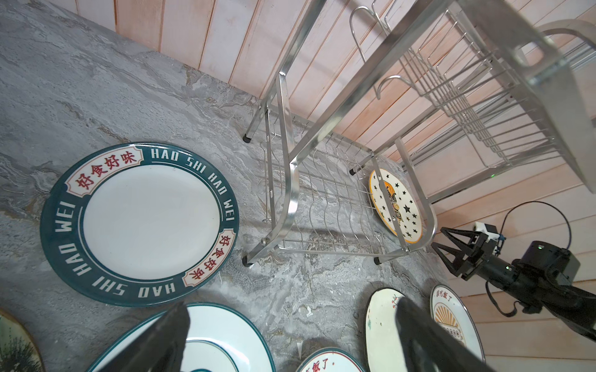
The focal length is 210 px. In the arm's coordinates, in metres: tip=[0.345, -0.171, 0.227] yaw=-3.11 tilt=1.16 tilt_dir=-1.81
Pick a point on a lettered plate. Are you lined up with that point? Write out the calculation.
Lettered plate: pixel (139, 226)
Where the gripper would land if it went straight down: (199, 331)
Offset right in the image ≈ -0.093 m
Offset up in the image ≈ 0.100 m
Image right, in the arm's axes = (cos(yaw), sin(yaw)) = (cos(-3.11), sin(-3.11)) = (-1.000, -0.032)
Image up, in the arm's axes = (-sin(yaw), cos(yaw)) = (0.032, -1.000)
Move = offset right × image right + offset up × image up = -0.093 × (-1.000, -0.032) + 0.100 × (0.032, -1.000) = (0.096, -0.097) m
Target = tip + move = (0.345, -0.171) + (0.096, -0.097) = (0.441, -0.268) m
Length of the move = √(0.096² + (-0.097)²) = 0.136 m
Lined up (within 0.02 m)? 0.136 ≥ 0.02, so no
